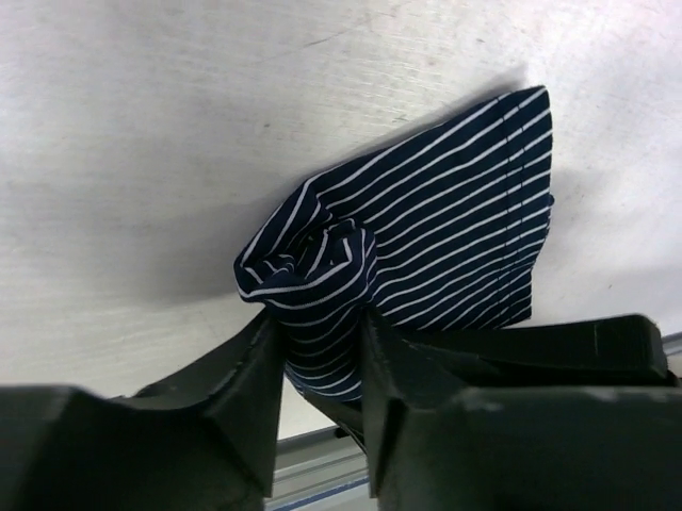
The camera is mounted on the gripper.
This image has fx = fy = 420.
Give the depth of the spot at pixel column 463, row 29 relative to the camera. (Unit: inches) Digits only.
5.1
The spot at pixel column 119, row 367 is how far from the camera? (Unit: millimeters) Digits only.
156
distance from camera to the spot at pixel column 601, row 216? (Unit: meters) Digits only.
0.237
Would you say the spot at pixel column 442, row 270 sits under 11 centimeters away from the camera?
No.
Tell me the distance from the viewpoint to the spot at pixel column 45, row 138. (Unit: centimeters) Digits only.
10.1
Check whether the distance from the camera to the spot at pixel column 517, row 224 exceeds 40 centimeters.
No.
